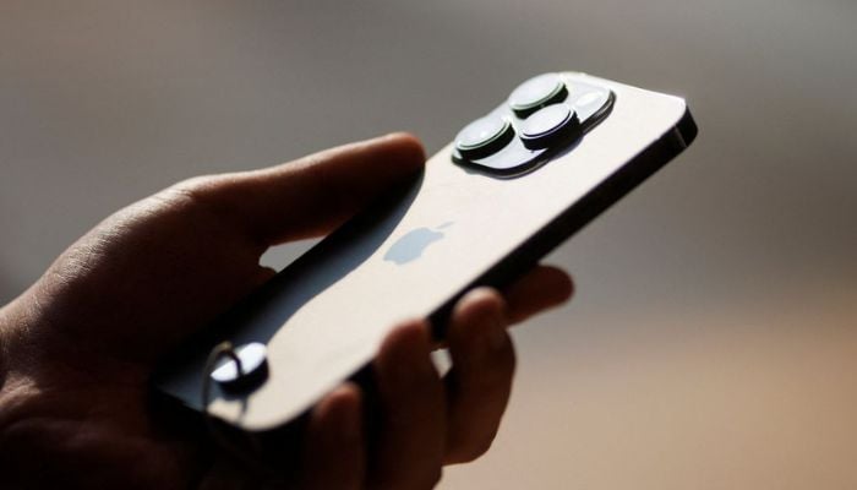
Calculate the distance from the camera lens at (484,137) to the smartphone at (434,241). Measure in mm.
It comes to 44 millimeters.
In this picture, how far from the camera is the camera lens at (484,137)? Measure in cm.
Depth: 40.9 centimeters.
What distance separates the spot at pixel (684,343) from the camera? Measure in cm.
44.3 centimeters or so.
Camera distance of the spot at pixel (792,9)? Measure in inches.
Approximately 19.9 inches.
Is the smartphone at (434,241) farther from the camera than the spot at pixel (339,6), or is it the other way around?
I think the spot at pixel (339,6).
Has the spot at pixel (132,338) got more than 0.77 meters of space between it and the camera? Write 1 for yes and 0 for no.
0
